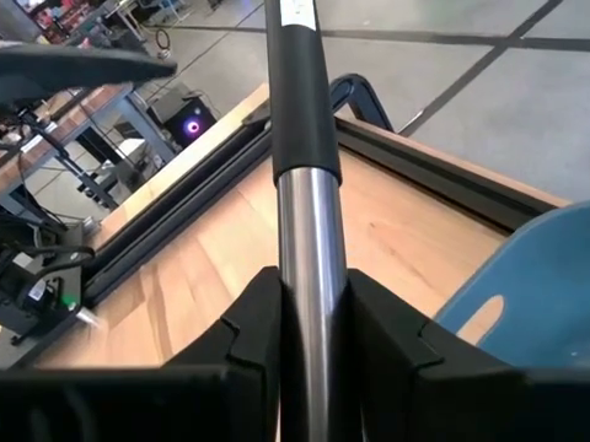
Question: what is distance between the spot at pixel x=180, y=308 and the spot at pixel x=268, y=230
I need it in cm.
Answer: approx. 10.5 centimeters

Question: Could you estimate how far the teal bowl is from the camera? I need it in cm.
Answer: approx. 15.5 centimeters

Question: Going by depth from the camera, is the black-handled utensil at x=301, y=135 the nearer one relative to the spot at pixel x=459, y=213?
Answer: yes

